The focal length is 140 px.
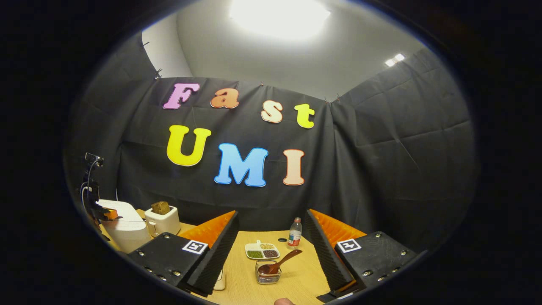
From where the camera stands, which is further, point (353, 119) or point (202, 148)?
point (353, 119)

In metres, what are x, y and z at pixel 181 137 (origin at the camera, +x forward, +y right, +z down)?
(0.785, -0.630, -0.135)

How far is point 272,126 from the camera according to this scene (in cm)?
102.2

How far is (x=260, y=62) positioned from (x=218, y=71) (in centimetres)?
86.1

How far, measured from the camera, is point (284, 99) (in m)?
1.141

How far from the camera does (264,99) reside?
1.073 metres

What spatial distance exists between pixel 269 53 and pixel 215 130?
1.820 m

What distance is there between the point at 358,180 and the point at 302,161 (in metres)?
0.451

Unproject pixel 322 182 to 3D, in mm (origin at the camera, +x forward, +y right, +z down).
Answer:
(958, 382, 234)

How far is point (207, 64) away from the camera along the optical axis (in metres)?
1.777

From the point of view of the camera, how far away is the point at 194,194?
748mm

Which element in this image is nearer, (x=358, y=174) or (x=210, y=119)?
(x=358, y=174)

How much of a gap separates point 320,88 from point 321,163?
2.078m

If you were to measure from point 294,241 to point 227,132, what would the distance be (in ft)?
2.810

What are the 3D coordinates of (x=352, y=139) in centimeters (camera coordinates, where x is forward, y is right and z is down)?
(91.4, 62.0, -13.5)

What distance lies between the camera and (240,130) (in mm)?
937

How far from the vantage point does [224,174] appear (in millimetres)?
831

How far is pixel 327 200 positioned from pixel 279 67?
2340mm

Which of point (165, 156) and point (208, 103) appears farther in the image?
point (208, 103)

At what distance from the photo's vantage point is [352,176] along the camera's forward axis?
0.834 metres

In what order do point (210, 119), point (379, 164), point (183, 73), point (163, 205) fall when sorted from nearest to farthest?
1. point (163, 205)
2. point (379, 164)
3. point (210, 119)
4. point (183, 73)

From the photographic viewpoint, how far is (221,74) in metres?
2.103

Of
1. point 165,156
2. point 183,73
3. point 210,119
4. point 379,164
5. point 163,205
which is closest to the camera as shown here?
point 163,205
